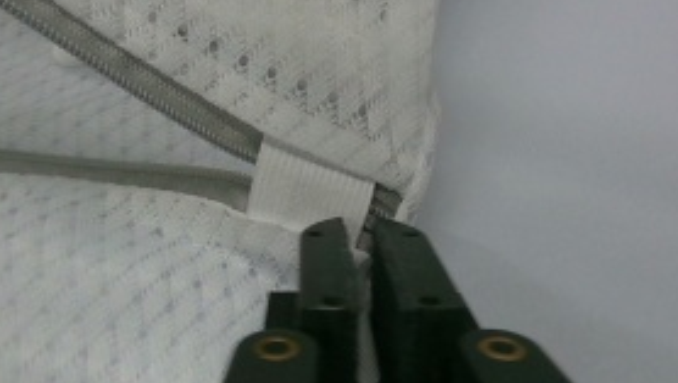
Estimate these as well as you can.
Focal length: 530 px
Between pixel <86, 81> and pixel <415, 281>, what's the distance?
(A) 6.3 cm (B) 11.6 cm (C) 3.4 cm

(B) 11.6 cm

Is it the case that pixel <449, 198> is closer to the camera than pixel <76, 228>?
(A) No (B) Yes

(A) No

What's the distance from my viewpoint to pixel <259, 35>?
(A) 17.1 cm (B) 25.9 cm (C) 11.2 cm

(C) 11.2 cm

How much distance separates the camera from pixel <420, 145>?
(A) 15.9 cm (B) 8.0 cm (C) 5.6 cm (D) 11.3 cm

(D) 11.3 cm

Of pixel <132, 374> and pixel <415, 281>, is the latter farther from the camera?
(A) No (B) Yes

(A) No

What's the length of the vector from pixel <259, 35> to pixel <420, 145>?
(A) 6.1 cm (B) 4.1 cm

(B) 4.1 cm

